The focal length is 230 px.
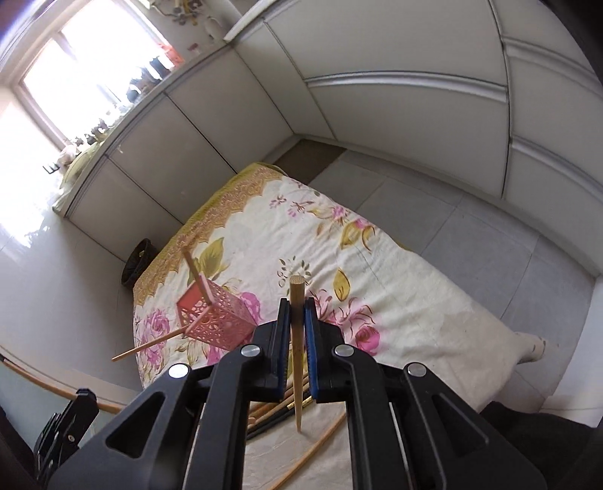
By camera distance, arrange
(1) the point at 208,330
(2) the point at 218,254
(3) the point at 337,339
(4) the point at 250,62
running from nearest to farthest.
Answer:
(3) the point at 337,339 → (1) the point at 208,330 → (2) the point at 218,254 → (4) the point at 250,62

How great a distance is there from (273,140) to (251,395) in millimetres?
1319

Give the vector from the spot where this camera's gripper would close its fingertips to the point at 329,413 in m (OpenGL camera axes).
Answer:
(0.036, -0.158, -0.093)

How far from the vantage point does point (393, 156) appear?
779 mm

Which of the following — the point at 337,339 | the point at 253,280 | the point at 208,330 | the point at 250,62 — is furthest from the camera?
the point at 250,62

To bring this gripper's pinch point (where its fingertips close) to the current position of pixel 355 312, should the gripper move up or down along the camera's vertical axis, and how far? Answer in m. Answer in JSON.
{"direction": "down", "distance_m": 0.044}

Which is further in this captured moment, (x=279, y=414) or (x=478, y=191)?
(x=478, y=191)

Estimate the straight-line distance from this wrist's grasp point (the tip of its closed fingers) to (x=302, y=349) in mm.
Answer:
24

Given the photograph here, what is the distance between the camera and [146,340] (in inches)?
18.67

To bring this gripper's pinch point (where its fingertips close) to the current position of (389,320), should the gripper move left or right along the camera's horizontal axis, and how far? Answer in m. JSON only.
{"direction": "right", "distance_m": 0.109}

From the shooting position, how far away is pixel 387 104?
0.546 meters

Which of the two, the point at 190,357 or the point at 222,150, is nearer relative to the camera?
the point at 190,357

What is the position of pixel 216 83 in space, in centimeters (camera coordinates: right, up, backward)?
(-39.5, 80.1, -86.5)

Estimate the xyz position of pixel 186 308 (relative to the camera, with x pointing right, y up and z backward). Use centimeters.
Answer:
(-17.8, -9.5, -33.4)

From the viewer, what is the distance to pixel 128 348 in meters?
0.651

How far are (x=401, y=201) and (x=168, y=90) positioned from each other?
1.112m

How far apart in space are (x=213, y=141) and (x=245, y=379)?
119.5 cm

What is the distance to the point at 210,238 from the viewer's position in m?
0.564

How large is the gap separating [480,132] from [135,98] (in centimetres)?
182.4

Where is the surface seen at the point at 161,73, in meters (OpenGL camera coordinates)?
(-0.906, 1.169, -1.005)

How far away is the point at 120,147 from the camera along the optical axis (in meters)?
0.770

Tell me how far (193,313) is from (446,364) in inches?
14.18

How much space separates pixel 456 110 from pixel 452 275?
41.9 cm

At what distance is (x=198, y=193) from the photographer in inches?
44.10

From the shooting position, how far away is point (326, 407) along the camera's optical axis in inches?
8.99

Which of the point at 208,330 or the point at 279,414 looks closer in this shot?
the point at 279,414

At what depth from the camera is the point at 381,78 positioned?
0.472 metres
